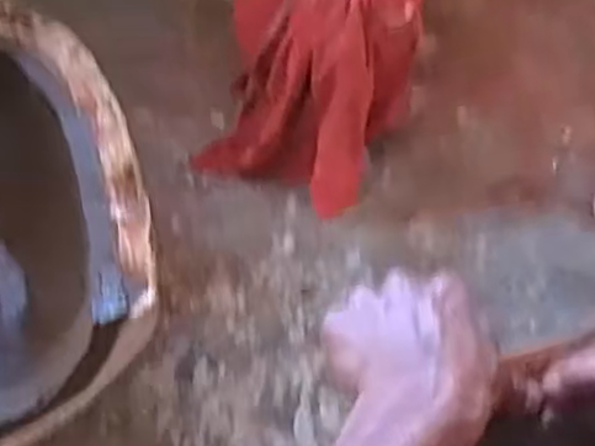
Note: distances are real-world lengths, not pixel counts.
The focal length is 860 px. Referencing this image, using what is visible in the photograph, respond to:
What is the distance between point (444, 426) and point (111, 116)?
0.322 metres

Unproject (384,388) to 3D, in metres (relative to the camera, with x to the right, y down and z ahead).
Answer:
(0.040, 0.078, 0.414)

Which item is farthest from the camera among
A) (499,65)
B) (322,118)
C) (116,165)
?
(499,65)

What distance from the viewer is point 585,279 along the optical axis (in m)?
0.673

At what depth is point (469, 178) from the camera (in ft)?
2.436

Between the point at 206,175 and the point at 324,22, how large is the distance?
15.9 cm

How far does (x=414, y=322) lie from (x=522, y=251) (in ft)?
0.885

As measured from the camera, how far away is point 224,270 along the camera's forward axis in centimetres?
67.7

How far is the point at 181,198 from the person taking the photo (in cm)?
70.9

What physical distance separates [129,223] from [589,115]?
423 mm

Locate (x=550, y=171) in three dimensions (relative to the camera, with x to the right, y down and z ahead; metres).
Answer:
(0.208, -0.043, 0.737)

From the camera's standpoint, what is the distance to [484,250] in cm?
69.0

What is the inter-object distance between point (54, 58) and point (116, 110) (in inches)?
2.57

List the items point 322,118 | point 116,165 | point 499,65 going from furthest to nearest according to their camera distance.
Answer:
point 499,65, point 322,118, point 116,165

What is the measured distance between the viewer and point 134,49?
795mm

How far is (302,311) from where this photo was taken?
2.153ft

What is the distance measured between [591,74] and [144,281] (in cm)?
46.5

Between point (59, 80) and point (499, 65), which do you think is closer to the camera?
point (59, 80)

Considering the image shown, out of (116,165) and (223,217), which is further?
(223,217)

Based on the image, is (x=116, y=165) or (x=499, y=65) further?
(x=499, y=65)

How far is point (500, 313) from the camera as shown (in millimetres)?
656

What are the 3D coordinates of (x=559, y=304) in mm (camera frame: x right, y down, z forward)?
(193, 60, 660)

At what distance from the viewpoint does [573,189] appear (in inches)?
28.65
